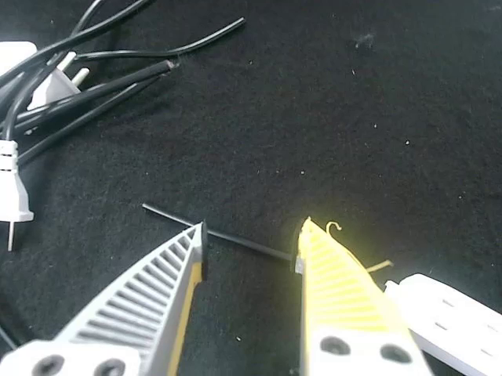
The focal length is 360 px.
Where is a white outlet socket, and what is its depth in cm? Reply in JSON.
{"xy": [449, 314], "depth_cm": 16.5}
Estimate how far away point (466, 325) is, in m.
0.16
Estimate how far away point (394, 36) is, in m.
0.28
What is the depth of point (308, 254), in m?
0.11
